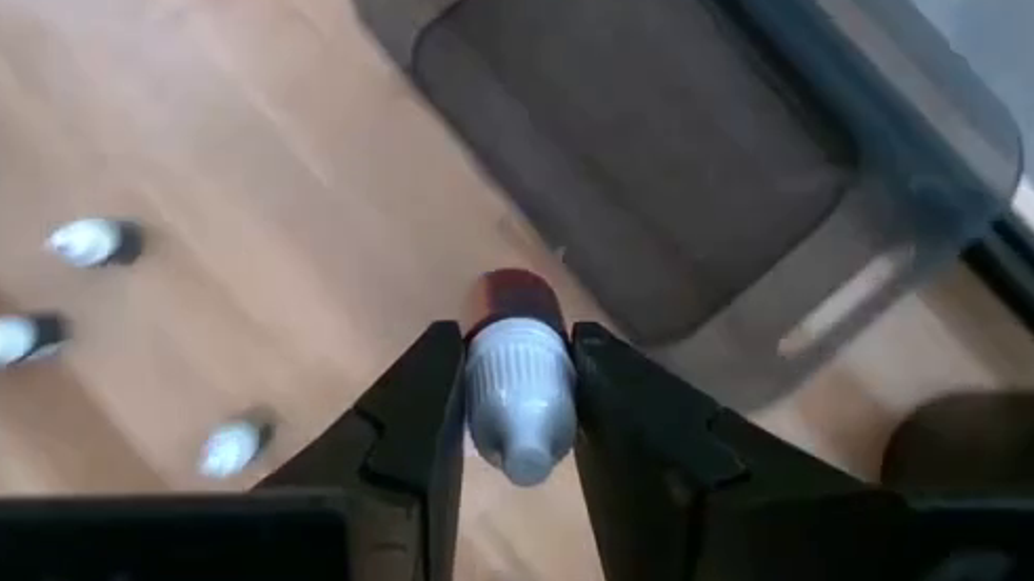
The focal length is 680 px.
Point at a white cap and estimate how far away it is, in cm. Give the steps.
Position in the image: (521, 373)
Edges: (520, 318), (520, 485)
Size in the image = 485 − 318 = 167 px
True size ≈ 2.5 cm
Distance = focal length × true size ÷ size in the image = 680 × 2.5 ÷ 167 = 10.2 cm
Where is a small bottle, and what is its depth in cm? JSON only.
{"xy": [11, 342], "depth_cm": 26.0}
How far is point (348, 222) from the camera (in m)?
0.29
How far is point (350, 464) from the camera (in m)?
0.06
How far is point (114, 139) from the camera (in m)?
0.30
